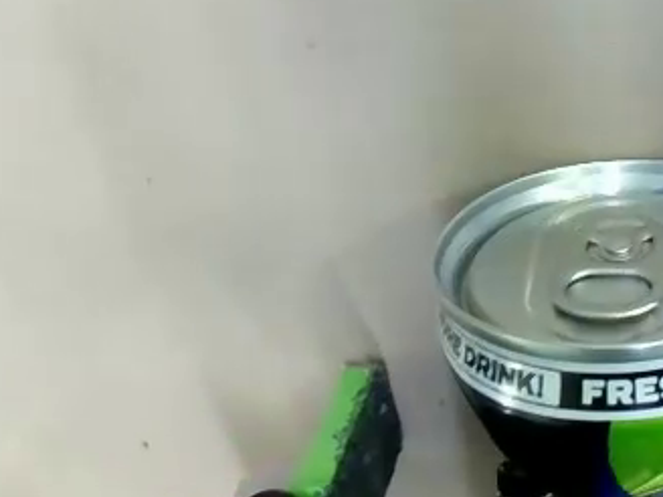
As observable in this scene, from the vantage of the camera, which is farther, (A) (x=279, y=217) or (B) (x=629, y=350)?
(A) (x=279, y=217)

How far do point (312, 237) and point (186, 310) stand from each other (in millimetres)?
37

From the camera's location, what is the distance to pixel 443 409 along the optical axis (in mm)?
156

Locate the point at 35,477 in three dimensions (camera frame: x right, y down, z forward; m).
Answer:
(-0.095, 0.073, 0.213)

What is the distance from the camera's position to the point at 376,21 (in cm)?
12.1

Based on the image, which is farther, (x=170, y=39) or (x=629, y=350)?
(x=170, y=39)

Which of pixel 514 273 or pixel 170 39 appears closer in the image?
pixel 514 273

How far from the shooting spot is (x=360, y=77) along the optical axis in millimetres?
126

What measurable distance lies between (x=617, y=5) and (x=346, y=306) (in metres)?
0.079

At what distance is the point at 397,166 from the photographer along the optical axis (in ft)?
0.434

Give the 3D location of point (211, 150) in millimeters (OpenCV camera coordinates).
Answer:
(-24, -19, 141)

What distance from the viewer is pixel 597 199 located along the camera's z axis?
0.380 feet

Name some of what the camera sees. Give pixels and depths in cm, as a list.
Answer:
- silver-dark can [629,281]: 9.1 cm

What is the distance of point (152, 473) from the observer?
194mm

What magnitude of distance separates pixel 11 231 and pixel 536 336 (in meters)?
0.131

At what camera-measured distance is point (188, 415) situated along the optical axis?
178 mm

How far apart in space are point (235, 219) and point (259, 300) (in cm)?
1.9

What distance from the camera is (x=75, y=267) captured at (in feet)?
0.542
